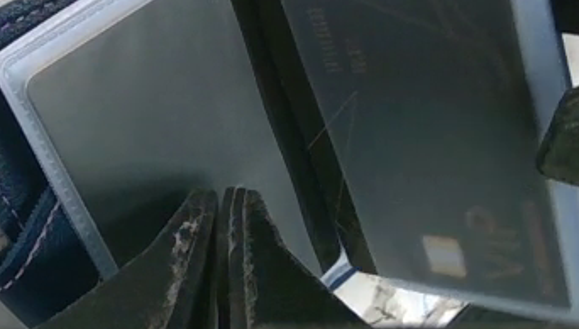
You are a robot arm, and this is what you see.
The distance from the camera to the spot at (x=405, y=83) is 0.143 m.
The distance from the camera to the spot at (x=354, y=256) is 0.184 m.
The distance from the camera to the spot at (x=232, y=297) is 0.092 m.
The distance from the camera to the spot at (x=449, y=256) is 0.163 m.
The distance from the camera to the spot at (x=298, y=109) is 0.165 m.
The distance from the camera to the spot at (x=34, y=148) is 0.126 m.
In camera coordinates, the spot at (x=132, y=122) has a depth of 0.138 m.
